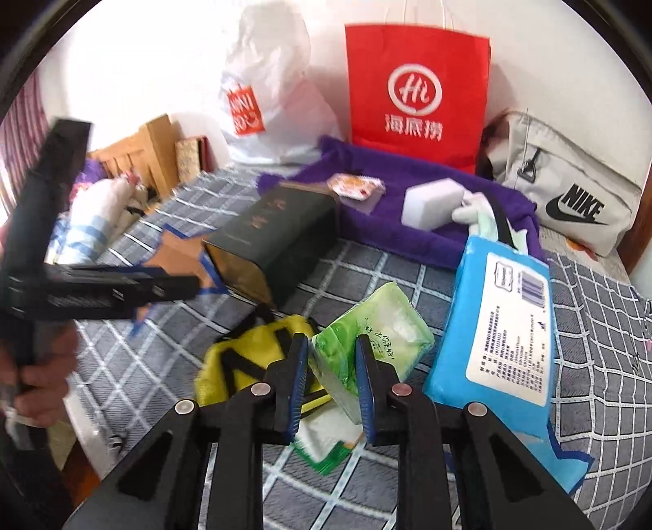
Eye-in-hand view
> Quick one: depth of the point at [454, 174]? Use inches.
13.6
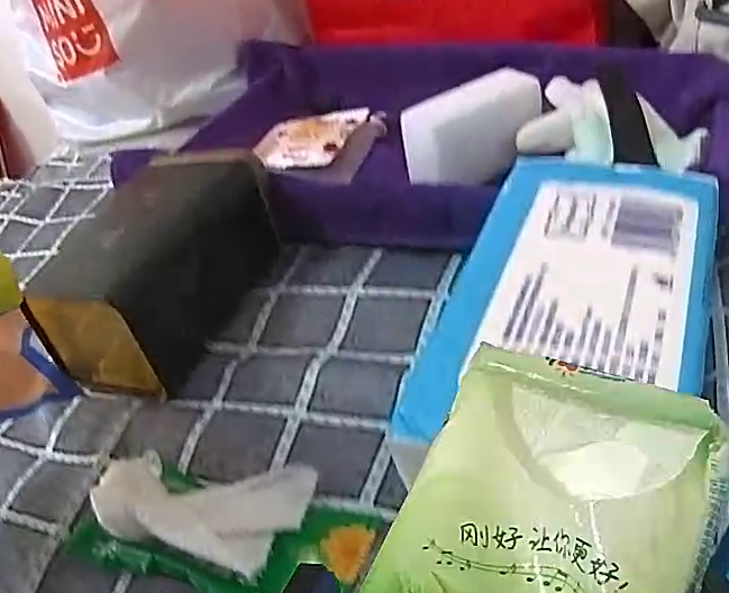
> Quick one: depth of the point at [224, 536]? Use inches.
9.0
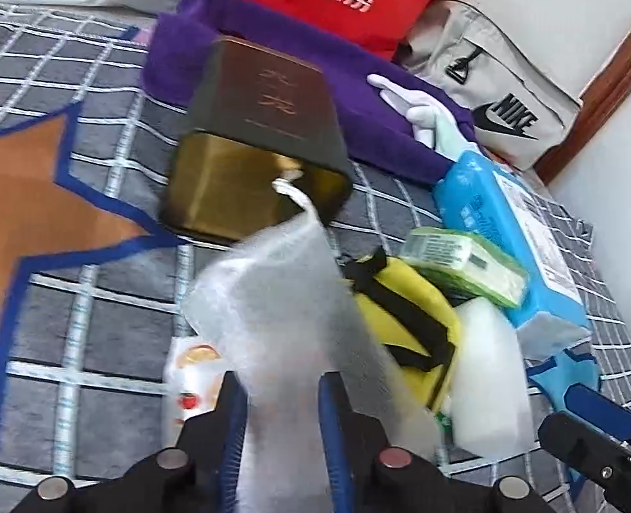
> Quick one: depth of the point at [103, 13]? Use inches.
11.4
